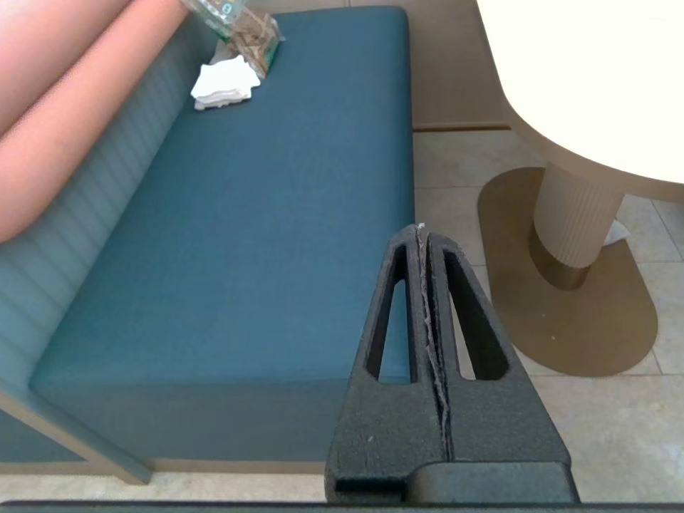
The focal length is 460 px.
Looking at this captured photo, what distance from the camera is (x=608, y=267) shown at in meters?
1.18

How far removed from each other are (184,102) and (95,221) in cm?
40.9

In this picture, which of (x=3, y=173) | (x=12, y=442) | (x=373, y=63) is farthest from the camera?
(x=373, y=63)

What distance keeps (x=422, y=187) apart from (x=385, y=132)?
60.7cm

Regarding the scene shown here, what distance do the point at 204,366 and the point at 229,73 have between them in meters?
0.71

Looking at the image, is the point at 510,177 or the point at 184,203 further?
the point at 510,177

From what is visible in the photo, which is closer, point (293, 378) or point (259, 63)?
point (293, 378)

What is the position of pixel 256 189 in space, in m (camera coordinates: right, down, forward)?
(-0.146, -0.116, 0.818)

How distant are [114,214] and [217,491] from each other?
0.57 metres

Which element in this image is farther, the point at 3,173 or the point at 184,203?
the point at 184,203

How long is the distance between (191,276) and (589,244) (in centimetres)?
86.5

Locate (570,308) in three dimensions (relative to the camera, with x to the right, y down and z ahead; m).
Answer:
(0.567, 0.130, 1.116)

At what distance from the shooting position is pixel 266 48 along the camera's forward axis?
111.9 cm

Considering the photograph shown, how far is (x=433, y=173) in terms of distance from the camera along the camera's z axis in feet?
4.95

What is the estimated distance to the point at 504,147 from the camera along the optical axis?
1.55m

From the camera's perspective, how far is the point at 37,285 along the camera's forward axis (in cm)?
63.9

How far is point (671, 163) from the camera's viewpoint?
0.34 metres

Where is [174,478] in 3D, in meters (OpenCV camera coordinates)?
(-0.341, 0.452, 0.963)

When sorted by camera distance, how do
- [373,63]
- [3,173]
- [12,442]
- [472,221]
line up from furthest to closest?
[472,221], [373,63], [12,442], [3,173]

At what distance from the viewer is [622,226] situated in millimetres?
1246

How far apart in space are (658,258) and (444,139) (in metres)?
0.78

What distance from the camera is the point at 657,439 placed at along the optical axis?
2.972 feet

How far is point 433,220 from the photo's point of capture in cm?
136.6
